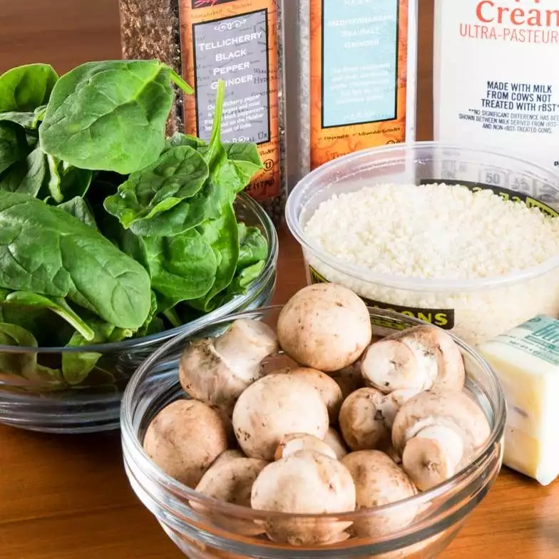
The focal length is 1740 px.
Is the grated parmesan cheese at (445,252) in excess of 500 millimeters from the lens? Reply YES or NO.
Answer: YES
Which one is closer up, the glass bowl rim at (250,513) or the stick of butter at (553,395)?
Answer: the glass bowl rim
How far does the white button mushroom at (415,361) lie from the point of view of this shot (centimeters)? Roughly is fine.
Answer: 56 centimeters
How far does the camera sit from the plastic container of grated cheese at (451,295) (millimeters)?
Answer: 627 millimeters
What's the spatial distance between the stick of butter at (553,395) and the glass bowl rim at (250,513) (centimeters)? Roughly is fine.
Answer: 12 centimeters
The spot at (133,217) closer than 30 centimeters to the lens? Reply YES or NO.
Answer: NO
